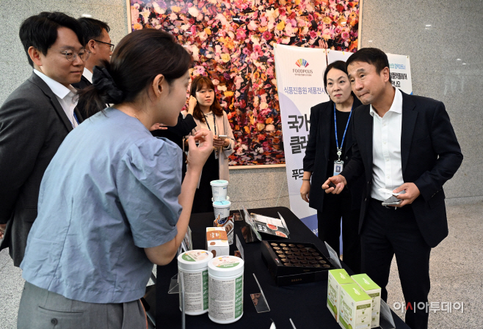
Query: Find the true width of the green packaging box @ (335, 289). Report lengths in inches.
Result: 3.1 inches
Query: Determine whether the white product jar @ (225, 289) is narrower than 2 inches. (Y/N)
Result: N
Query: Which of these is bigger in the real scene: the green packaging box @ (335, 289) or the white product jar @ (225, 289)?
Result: The white product jar
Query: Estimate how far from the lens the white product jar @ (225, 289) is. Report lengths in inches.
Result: 39.1 inches
